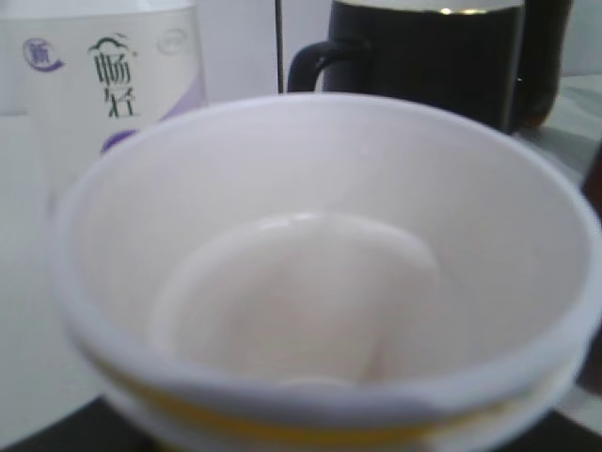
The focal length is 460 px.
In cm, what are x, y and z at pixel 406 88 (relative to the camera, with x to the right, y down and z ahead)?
(4.0, -4.6, 17.7)

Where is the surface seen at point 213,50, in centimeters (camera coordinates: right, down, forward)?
(-5.9, -10.9, 31.8)

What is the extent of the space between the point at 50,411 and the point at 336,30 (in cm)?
16.2

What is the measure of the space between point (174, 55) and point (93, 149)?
39 millimetres

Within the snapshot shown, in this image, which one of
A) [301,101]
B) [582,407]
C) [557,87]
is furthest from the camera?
[557,87]

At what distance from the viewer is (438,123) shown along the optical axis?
0.090 metres

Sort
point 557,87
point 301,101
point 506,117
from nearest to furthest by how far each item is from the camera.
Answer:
1. point 301,101
2. point 506,117
3. point 557,87

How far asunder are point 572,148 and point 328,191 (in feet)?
0.741

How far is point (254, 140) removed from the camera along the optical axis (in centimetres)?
9.6

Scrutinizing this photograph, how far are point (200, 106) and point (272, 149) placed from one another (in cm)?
6.8

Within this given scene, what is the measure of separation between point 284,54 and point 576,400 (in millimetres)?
272

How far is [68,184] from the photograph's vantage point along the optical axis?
151mm

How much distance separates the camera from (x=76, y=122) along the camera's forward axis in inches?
5.57

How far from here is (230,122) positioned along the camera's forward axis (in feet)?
0.303

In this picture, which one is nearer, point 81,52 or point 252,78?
point 81,52

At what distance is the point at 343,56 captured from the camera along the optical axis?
17.8cm

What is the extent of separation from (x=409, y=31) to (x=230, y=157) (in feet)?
0.344

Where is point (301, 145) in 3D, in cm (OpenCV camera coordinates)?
(0.0, -1.4, 9.9)

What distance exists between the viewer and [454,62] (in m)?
0.172

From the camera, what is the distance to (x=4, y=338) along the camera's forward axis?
149 millimetres

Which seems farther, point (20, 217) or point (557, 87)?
point (557, 87)

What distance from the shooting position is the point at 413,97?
179 millimetres

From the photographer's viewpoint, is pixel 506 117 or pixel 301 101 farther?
pixel 506 117
